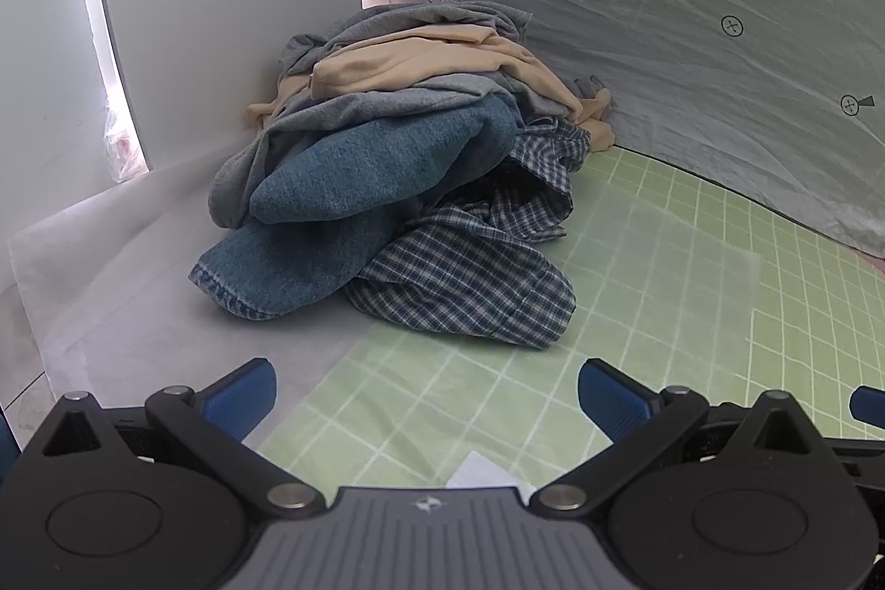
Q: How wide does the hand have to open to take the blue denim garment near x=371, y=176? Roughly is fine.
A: Something like 0.09 m.
